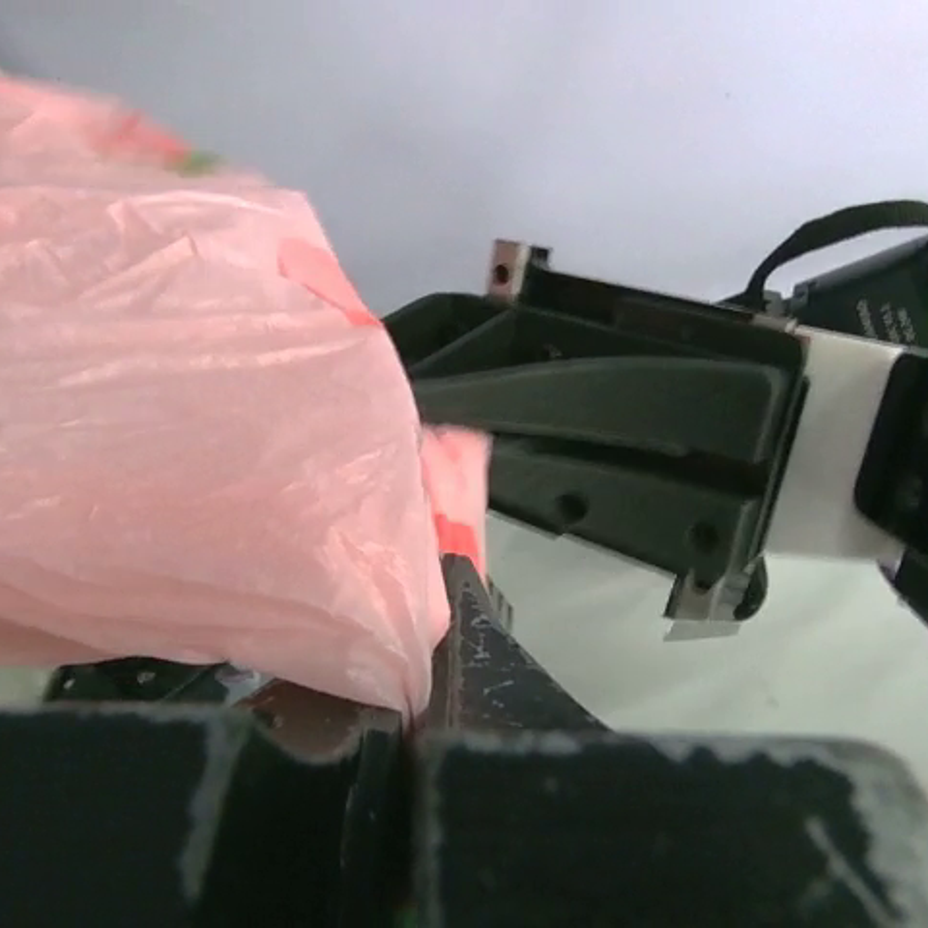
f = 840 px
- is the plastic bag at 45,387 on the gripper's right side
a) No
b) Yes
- a
